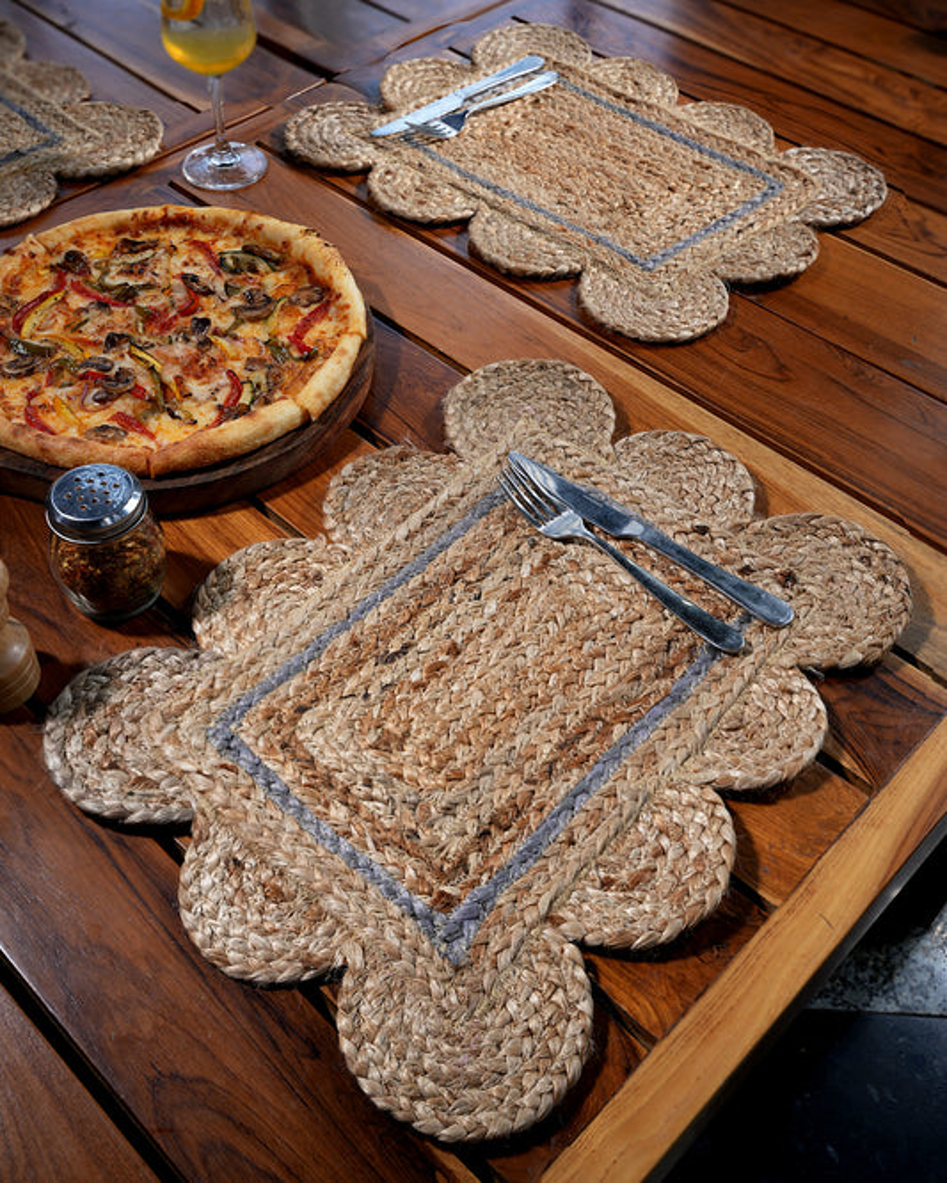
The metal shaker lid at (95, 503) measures 5.8 cm across.
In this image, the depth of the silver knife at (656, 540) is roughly 99.7 cm.
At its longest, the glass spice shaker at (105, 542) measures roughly 9.5 cm.
